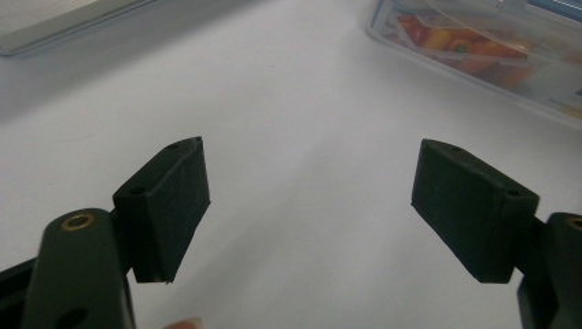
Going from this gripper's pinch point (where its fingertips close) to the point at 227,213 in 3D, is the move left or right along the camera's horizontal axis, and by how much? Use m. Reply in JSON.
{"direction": "left", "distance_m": 0.037}

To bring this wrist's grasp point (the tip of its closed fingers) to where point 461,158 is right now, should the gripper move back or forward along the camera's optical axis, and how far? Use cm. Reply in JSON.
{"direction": "back", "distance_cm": 2.0}

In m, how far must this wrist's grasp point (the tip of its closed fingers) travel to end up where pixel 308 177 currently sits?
0.061

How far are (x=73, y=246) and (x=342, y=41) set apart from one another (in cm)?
21.3

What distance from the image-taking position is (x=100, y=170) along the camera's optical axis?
15.6 centimetres

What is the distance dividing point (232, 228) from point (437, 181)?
0.097 meters

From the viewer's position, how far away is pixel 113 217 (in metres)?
0.072

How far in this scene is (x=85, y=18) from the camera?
0.194m

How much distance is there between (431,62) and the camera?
8.78 inches

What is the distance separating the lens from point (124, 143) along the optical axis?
0.164 meters

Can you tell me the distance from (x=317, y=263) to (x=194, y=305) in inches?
2.34

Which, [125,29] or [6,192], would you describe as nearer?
[6,192]

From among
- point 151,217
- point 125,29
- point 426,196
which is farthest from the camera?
point 125,29

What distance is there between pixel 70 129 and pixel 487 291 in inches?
9.38

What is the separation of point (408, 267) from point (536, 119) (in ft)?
0.506

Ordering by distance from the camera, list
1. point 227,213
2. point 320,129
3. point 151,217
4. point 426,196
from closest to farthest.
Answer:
point 151,217 < point 426,196 < point 227,213 < point 320,129

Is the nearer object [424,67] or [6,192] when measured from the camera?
[6,192]

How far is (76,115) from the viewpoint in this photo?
169 mm

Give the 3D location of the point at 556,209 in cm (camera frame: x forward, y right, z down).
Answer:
(17.7, 15.9, 2.7)

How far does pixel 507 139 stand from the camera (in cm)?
19.8

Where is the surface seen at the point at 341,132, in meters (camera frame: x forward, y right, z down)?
(0.185, 0.031, -0.020)

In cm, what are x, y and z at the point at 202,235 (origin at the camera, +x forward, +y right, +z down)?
(14.6, -4.4, 3.5)

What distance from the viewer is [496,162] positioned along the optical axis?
0.188 m

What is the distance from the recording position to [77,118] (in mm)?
168

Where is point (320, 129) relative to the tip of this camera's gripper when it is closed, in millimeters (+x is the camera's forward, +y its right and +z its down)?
(76, 13, -17)

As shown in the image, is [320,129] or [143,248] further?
[320,129]

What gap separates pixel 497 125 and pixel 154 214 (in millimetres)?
222
